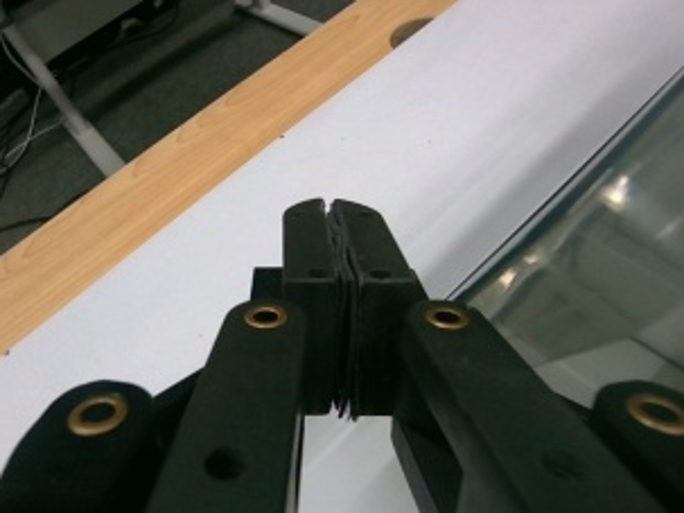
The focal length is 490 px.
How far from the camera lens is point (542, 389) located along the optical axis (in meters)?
0.07

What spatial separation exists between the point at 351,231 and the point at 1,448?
21.6 cm

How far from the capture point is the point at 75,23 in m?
1.34

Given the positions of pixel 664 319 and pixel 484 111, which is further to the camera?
pixel 484 111

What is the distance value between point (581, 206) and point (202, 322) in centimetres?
17.2

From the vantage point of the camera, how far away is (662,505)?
0.06 metres

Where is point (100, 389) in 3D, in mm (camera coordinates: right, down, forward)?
(-32, 18, 62)

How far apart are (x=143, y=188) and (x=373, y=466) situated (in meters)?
0.24

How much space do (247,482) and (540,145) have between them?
0.863ft

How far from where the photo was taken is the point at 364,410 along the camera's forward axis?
0.09m

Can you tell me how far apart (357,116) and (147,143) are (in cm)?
127.5

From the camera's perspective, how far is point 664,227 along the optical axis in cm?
21.1

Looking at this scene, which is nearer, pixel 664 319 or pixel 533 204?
pixel 664 319

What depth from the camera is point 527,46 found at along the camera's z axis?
32.2cm

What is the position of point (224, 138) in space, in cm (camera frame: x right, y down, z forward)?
(-8.5, -8.5, 34.7)

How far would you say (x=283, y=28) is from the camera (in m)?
1.66

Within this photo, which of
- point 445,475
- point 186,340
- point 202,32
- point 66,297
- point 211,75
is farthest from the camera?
point 202,32

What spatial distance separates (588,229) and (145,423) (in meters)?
0.18

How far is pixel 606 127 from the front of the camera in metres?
0.27

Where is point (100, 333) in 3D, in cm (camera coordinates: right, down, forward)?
(-12.6, 4.0, 24.2)

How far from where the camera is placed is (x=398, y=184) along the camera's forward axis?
270mm

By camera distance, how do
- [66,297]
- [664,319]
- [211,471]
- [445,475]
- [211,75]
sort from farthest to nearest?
[211,75] → [66,297] → [664,319] → [445,475] → [211,471]

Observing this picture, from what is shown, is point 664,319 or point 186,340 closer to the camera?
point 664,319
